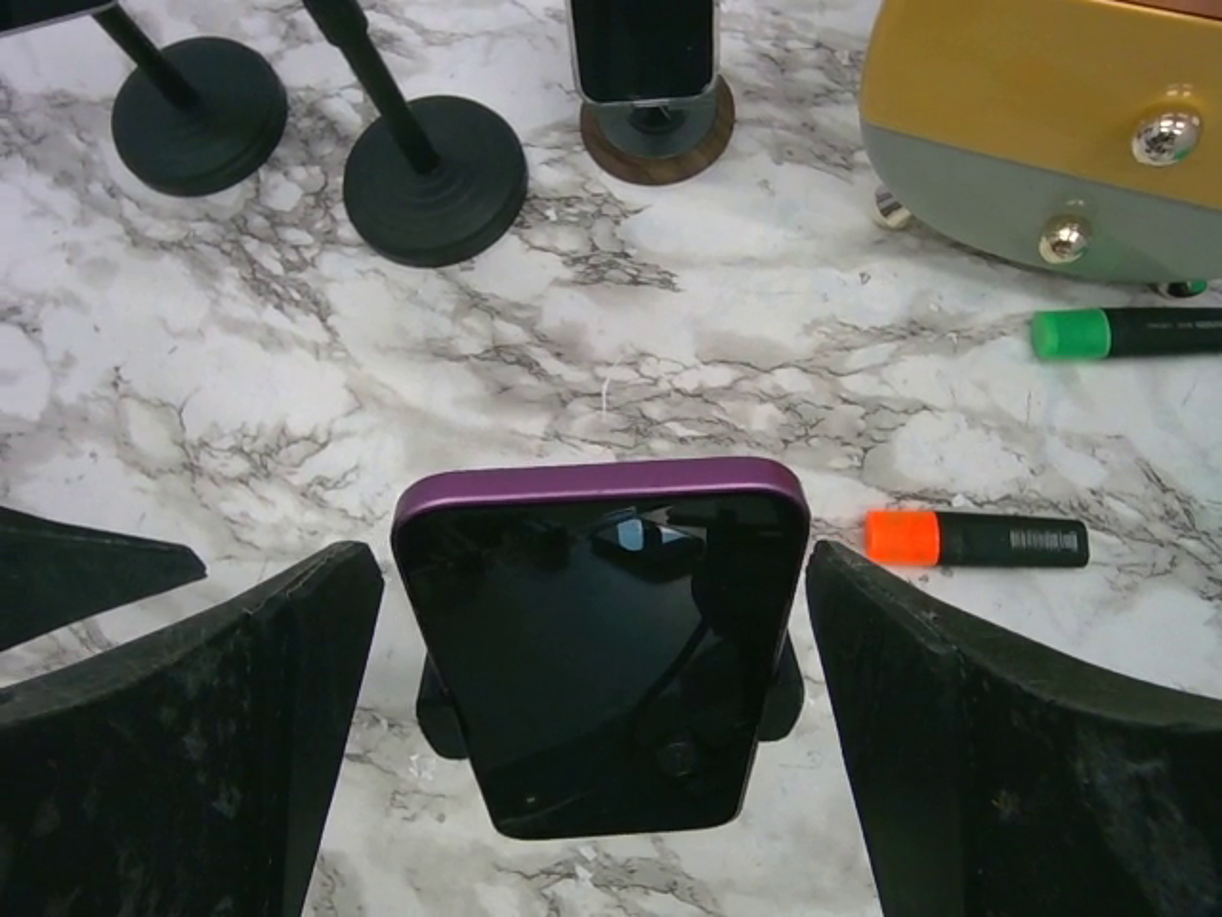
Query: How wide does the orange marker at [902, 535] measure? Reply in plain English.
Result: The orange marker at [902, 535] measures 2.4 centimetres across.
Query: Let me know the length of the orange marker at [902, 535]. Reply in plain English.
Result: Judging from the image, the orange marker at [902, 535] is about 10.7 centimetres long.
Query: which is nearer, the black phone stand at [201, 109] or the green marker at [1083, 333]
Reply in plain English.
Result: Between the black phone stand at [201, 109] and the green marker at [1083, 333], the one closer to the camera is the green marker.
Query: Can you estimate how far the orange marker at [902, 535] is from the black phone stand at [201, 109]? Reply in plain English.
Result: The distance of the black phone stand at [201, 109] from the orange marker at [902, 535] is about 49.1 centimetres.
